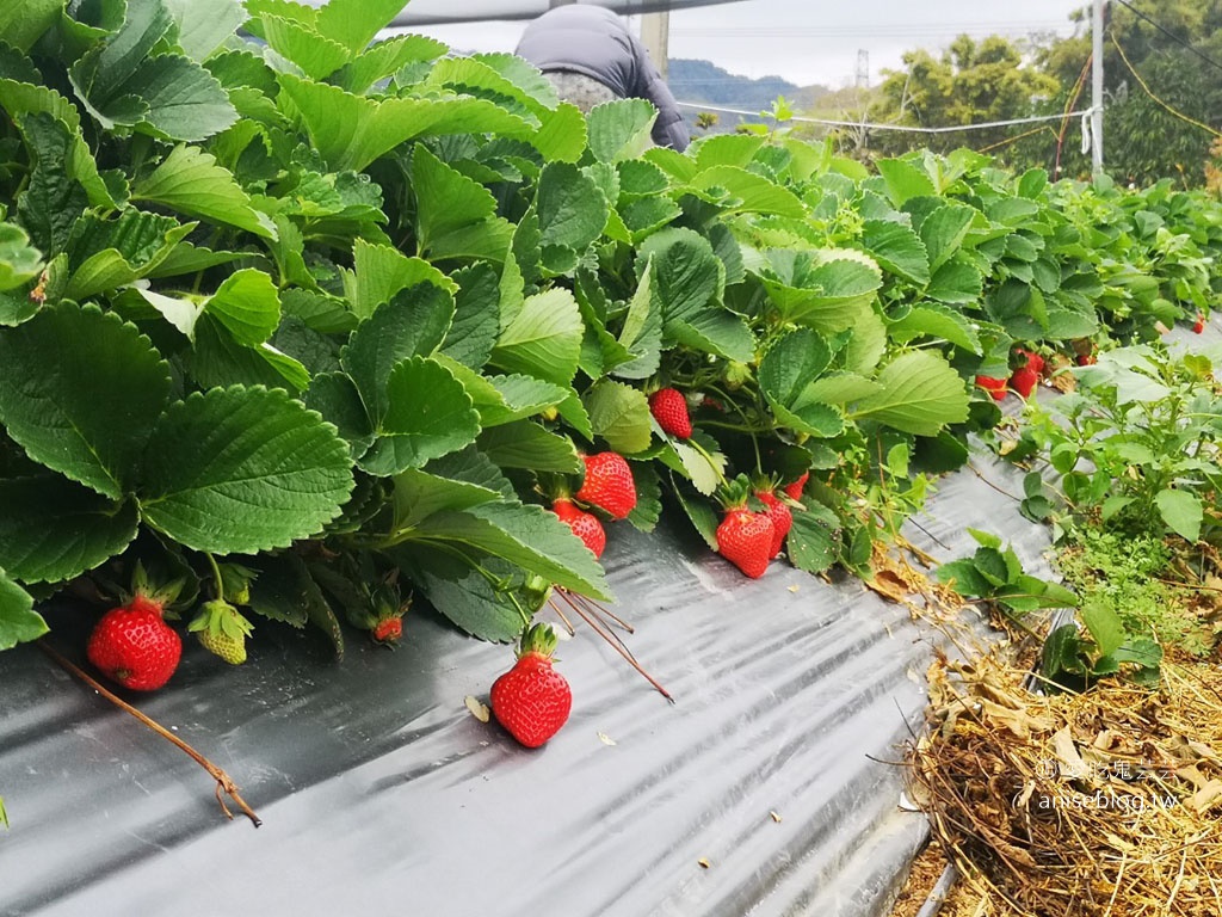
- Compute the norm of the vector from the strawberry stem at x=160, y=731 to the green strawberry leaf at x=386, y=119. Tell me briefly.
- approx 23.9 centimetres
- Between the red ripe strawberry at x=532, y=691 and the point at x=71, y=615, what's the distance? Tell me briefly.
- About 17.1 centimetres apart.
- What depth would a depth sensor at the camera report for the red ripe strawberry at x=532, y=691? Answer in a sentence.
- It's 60.9 centimetres away.
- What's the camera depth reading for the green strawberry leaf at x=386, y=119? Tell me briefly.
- Depth: 60.7 centimetres.
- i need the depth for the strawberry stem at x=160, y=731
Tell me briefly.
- 58.0 centimetres or so.
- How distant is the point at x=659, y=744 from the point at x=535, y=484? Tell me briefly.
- About 11.4 centimetres apart.
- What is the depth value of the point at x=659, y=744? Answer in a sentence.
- The depth is 62.7 centimetres.
